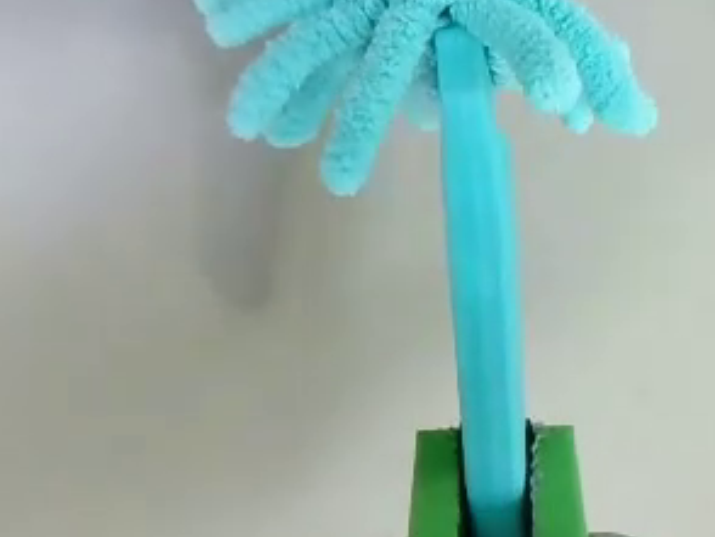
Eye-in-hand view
Which is the more faraway one, point x=699, y=18 or point x=341, y=18?
Answer:
point x=699, y=18
Which is the more faraway one, point x=713, y=147 or point x=502, y=25?
Answer:
point x=713, y=147
Which is the more faraway one, point x=475, y=8 or point x=331, y=229?
Answer:
point x=331, y=229
